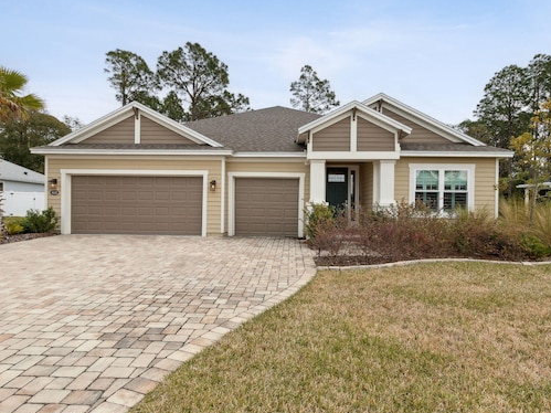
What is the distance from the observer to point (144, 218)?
1206 centimetres

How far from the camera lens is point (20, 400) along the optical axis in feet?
7.85

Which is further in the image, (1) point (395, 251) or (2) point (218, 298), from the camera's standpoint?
(1) point (395, 251)

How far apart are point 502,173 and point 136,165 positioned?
3310 centimetres

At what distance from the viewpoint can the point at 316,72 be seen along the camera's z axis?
3199 centimetres

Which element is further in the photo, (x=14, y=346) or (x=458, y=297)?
(x=458, y=297)

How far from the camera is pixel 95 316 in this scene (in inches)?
160

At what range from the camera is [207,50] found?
94.7ft

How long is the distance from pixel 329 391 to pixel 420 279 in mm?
3858

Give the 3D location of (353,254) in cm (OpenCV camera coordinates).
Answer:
(185, 113, 772)

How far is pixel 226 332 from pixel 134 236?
9156mm

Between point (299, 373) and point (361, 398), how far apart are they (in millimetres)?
539

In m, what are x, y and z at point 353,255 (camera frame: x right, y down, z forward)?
(1.82, 1.14, 7.60)

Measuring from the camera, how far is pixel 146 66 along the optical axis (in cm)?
2862

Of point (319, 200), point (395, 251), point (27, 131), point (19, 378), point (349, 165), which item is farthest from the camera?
point (27, 131)

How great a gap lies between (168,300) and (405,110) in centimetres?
1155

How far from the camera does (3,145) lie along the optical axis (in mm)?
33221

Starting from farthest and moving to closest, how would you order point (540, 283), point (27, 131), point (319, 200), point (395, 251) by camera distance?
point (27, 131) → point (319, 200) → point (395, 251) → point (540, 283)

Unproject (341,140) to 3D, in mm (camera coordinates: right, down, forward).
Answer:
(2230, -2210, 11011)

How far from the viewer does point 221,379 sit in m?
2.65

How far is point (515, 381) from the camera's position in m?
2.63

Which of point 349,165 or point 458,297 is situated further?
point 349,165

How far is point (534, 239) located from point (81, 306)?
9.26m
